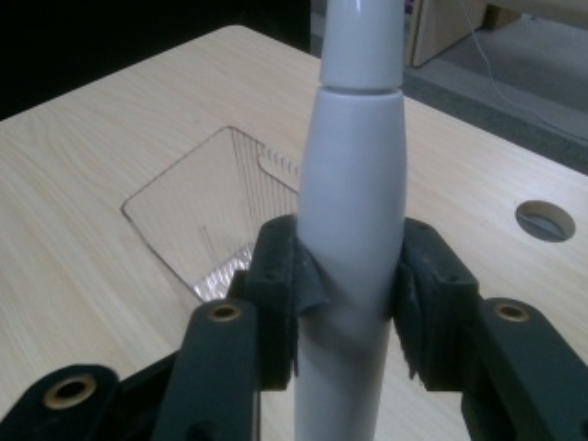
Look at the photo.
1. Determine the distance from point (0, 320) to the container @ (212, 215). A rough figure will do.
approx. 188 mm
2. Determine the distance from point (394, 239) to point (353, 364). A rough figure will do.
approx. 33 mm
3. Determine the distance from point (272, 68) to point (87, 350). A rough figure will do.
approx. 412 mm
